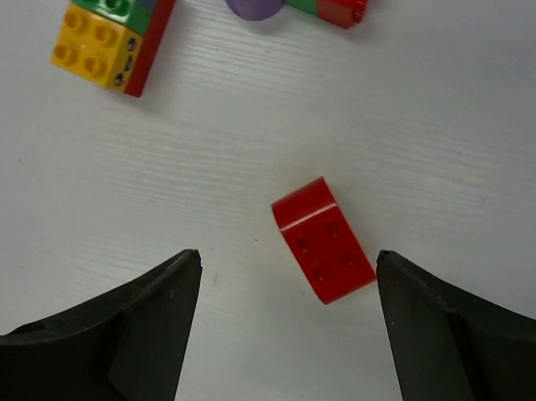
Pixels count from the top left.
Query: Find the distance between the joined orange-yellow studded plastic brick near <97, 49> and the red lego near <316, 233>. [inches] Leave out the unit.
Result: 5.5
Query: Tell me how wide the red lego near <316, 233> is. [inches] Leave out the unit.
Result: 1.2
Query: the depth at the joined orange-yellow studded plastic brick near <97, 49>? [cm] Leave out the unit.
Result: 18.8
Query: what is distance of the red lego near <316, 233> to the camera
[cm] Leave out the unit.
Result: 18.8
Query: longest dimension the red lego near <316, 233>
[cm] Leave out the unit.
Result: 5.8
